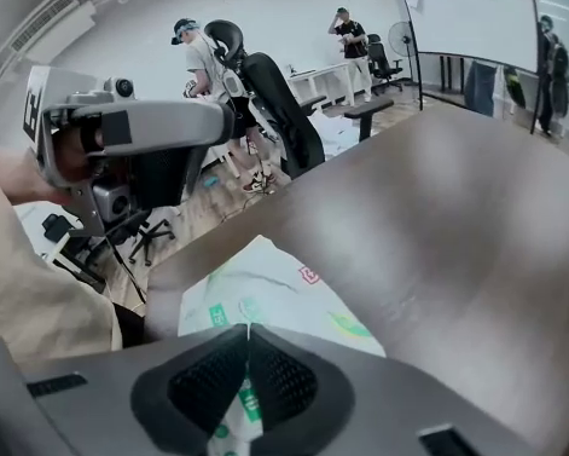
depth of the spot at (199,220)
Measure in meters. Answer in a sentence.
Relative to the camera, the spot at (199,220) sits at a depth of 1.763 meters.
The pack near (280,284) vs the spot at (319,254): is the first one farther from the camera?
no
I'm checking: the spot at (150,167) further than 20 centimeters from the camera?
no
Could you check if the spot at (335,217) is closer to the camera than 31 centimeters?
yes
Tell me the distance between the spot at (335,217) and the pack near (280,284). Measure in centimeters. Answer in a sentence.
The actual distance between the spot at (335,217) and the pack near (280,284) is close to 12.4 centimeters.
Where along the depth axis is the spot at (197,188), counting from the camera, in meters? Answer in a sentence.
From where the picture was taken, the spot at (197,188) is about 2.421 meters away.
